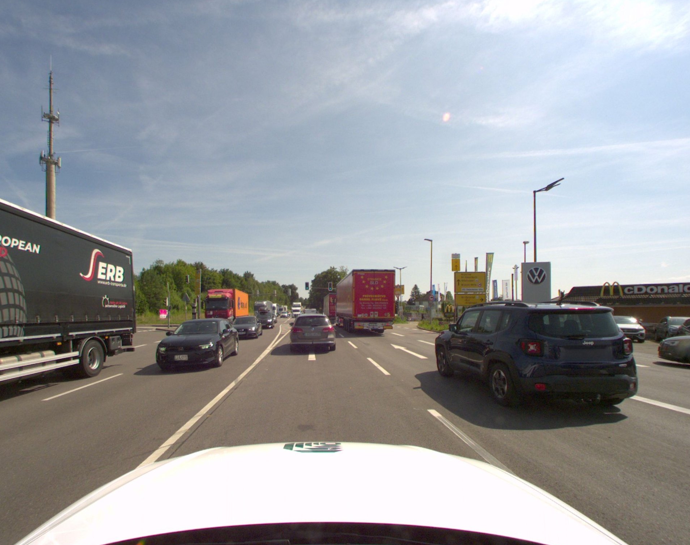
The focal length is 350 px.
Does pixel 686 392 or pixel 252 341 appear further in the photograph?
pixel 252 341

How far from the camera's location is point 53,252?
7621mm

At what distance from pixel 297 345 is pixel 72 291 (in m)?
6.91

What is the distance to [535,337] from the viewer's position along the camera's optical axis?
16.9ft

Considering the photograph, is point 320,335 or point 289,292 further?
point 289,292

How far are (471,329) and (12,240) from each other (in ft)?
30.6

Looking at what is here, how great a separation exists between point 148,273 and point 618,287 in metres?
62.4

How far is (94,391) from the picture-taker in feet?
22.4

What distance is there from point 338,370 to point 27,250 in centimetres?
746

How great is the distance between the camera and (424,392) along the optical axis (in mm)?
6569

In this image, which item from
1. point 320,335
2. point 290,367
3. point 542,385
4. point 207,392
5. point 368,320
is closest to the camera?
point 542,385

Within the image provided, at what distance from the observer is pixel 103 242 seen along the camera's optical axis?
9.81 meters

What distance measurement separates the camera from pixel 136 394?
646 centimetres

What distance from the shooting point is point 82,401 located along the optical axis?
5994 mm

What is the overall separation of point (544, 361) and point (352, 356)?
24.3 ft

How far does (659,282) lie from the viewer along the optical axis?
3198 cm

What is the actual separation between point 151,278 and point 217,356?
5588cm

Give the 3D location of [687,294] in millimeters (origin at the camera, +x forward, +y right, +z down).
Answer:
(30501, 26458, 1911)

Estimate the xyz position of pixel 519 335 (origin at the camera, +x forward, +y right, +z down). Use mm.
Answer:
(5414, 2533, 934)

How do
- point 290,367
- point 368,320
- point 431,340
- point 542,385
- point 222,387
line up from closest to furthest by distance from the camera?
point 542,385
point 222,387
point 290,367
point 431,340
point 368,320

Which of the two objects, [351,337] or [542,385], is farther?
[351,337]

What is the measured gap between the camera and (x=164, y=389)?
694 cm

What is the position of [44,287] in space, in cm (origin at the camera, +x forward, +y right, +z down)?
(714, -669, 32)
